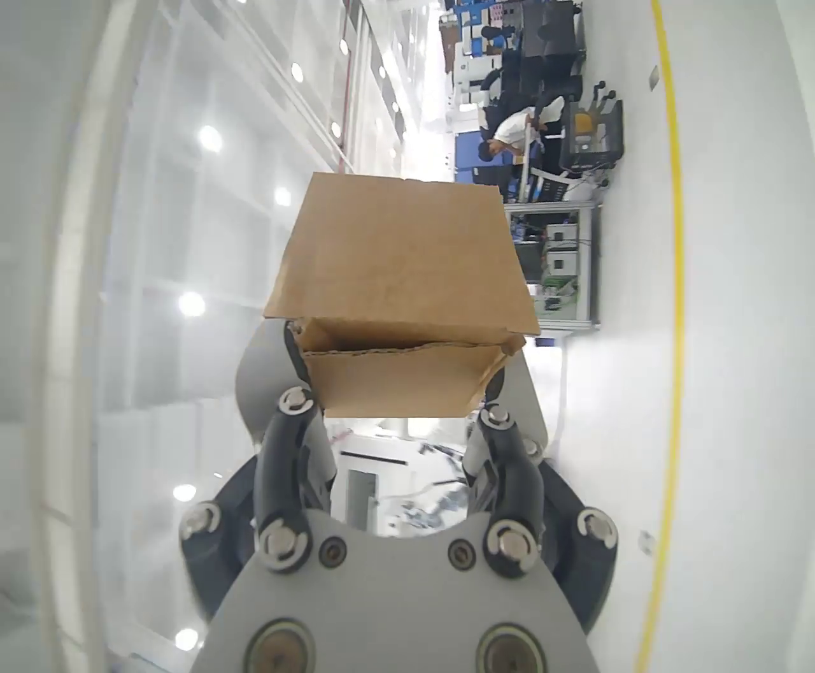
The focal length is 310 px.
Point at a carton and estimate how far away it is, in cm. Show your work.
Pixel: (397, 299)
Opposite edges: (272, 292), (534, 307)
Apparent span = √((534 − 272)² + (307 − 292)²) = 262 px
Physical span ≈ 7.9 cm
Depth = focal length × physical span ÷ apparent span = 310 × 7.9 ÷ 262 = 9.3 cm
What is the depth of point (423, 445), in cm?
445.8
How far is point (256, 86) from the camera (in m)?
5.170
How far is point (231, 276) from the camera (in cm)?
523.3
